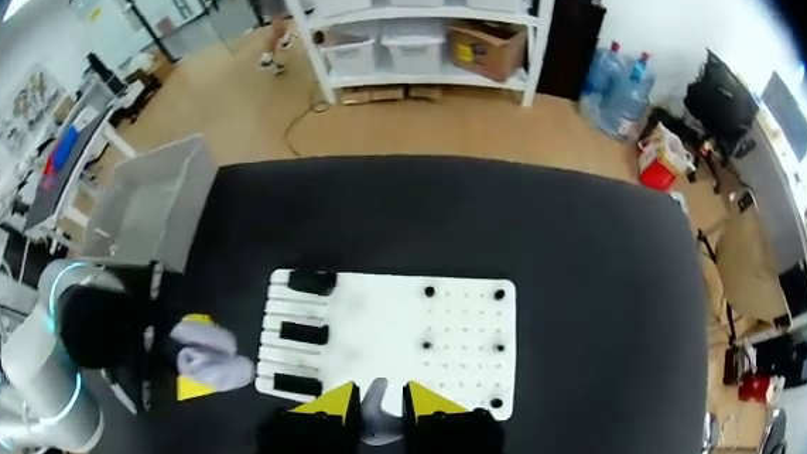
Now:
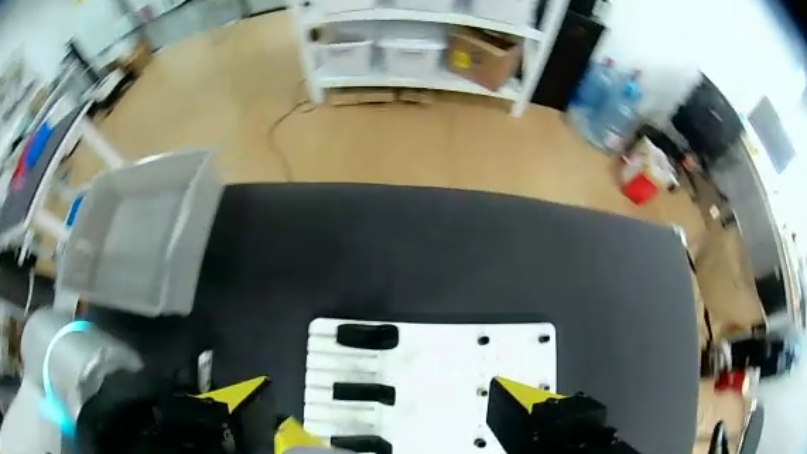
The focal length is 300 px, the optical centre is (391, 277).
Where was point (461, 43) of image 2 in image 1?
[461, 36]
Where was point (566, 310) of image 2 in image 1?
[531, 270]
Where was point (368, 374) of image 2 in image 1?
[317, 319]
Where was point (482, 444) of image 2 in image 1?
hidden
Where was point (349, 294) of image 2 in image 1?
[312, 252]
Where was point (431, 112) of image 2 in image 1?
[441, 106]
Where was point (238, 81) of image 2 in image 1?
[256, 85]
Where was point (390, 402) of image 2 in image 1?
[324, 341]
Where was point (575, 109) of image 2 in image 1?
[587, 98]
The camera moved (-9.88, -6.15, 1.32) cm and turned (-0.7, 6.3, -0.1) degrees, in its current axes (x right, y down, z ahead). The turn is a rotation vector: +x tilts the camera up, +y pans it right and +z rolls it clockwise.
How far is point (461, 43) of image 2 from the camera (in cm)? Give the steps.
Same point in image 1: (461, 36)
Lens distortion: too large to triangulate
Estimated depth ≈ 107.6 cm
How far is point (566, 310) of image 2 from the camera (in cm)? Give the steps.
Same point in image 1: (531, 270)
Lens distortion: too large to triangulate
Estimated depth ≈ 34.0 cm
